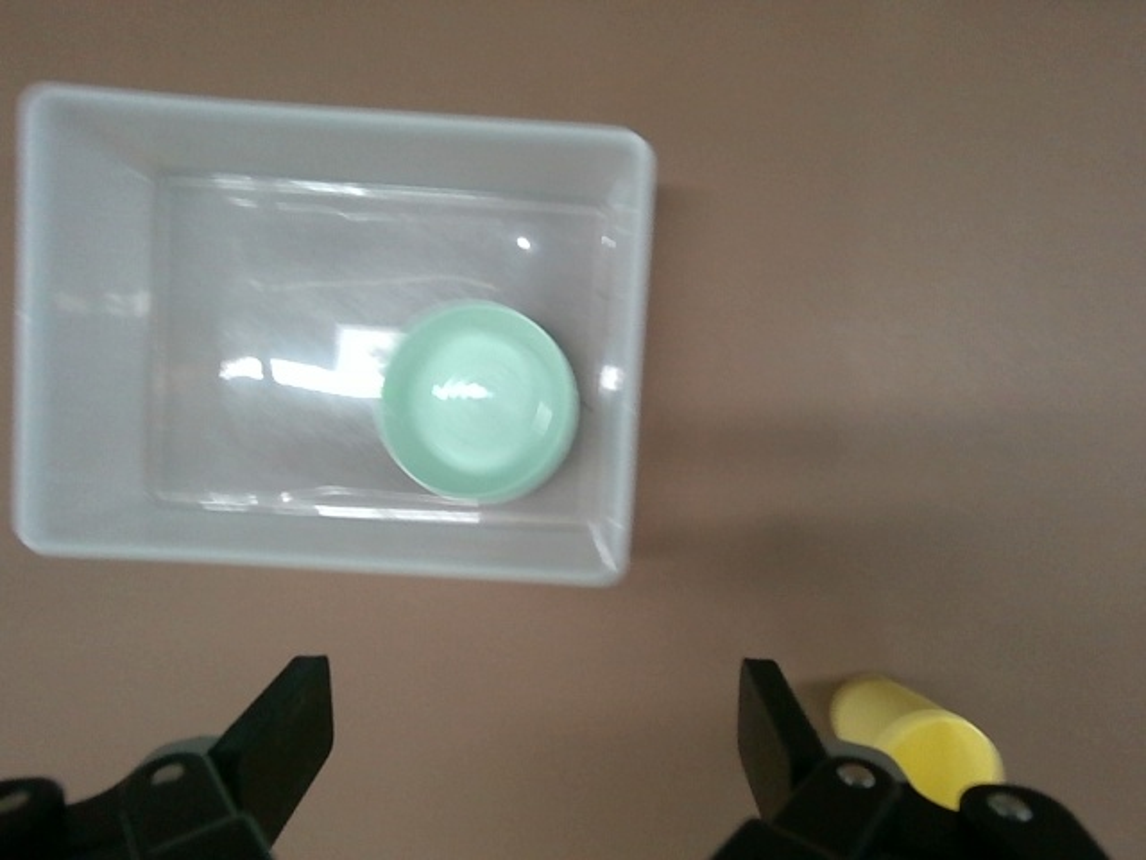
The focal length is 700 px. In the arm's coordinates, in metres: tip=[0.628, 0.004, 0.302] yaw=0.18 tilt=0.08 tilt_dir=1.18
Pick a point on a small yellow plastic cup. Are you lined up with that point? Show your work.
Small yellow plastic cup: at (940, 751)
Where the gripper would land: (545, 520)
Gap right in the image ≈ 0.240 m
Gap up in the image ≈ -0.140 m
Image right, in the arm's axes = (cos(yaw), sin(yaw)) = (cos(0.18), sin(0.18)) = (0.984, 0.179)
Image up, in the arm's axes = (-sin(yaw), cos(yaw)) = (-0.179, 0.984)
Move = gap right · image right + gap up · image up = 0.240 · (0.984, 0.179) + (-0.140) · (-0.179, 0.984) = (0.261, -0.095) m
Target = tip + move = (0.628, 0.004) + (0.261, -0.095) = (0.889, -0.091) m
Distance to move = √(0.261² + (-0.095)²) = 0.278 m
Lined up (within 0.02 m)? 0.278 ≥ 0.02, so no
